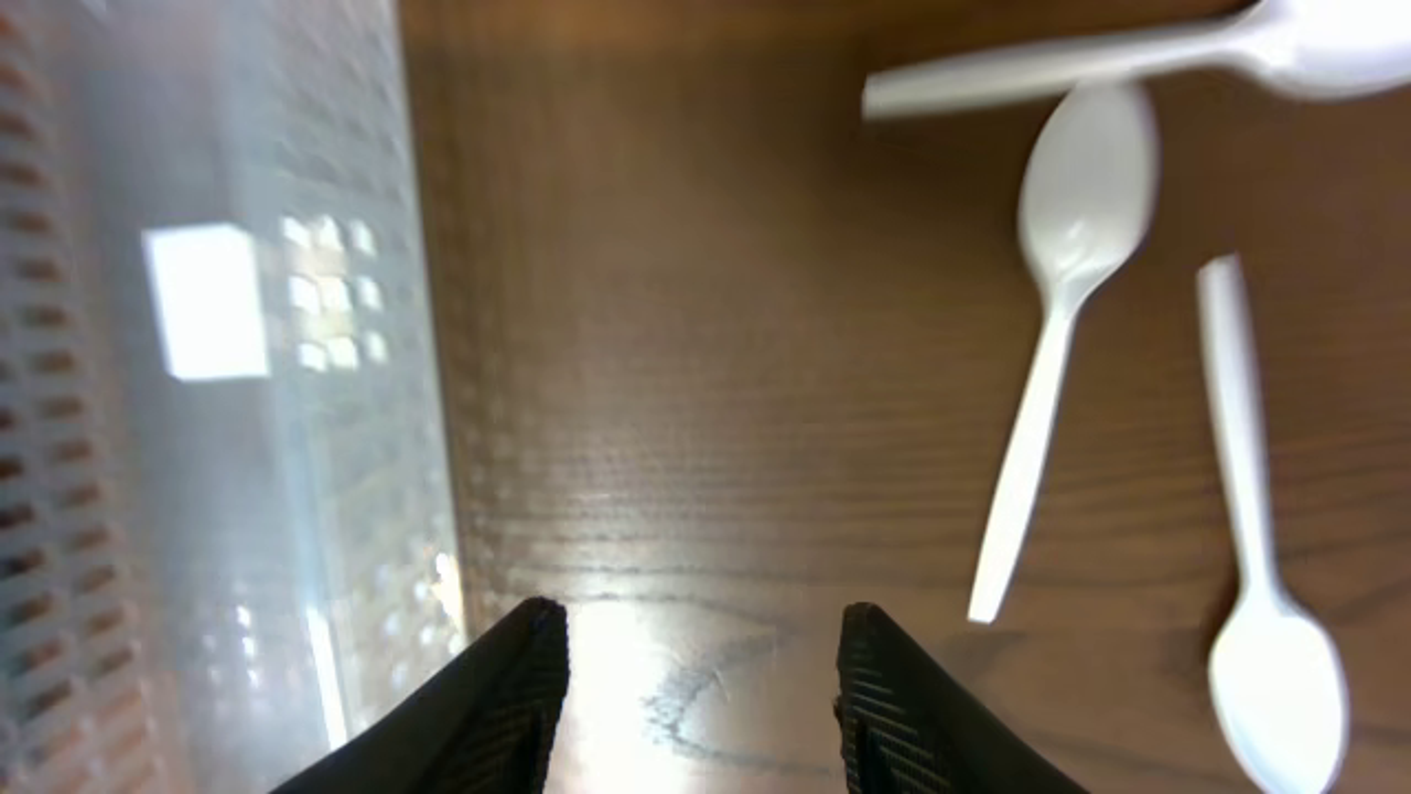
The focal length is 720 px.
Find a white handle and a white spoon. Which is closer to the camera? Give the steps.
White handle: pixel (1017, 492), depth ≈ 22.4 cm
White spoon: pixel (1319, 47), depth ≈ 19.8 cm
Comparison: 19.8 < 22.4
Answer: white spoon
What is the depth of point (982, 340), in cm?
21.8
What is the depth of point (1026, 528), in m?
0.226
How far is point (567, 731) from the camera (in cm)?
24.0
